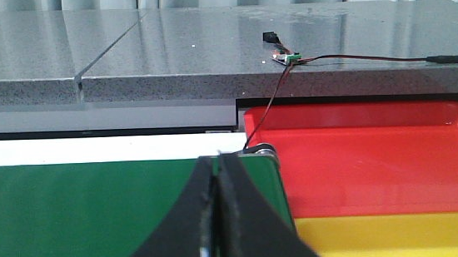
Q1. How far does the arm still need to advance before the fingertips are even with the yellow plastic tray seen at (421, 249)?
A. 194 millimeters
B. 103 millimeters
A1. A.

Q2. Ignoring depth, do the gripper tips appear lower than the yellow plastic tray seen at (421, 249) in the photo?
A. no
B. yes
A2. A.

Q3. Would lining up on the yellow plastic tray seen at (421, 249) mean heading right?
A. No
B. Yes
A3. B.

